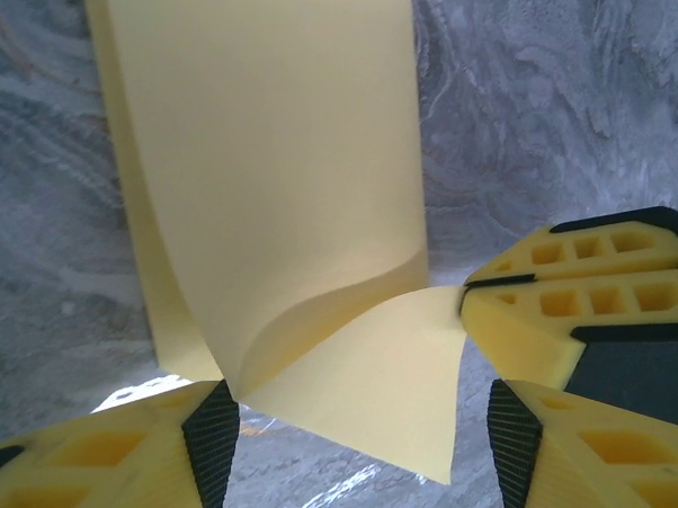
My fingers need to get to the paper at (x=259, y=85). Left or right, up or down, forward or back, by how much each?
2.7 cm left / 5.9 cm up / 4.8 cm forward
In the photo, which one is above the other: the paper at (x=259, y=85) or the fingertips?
the paper at (x=259, y=85)
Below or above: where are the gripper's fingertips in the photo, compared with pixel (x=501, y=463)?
above
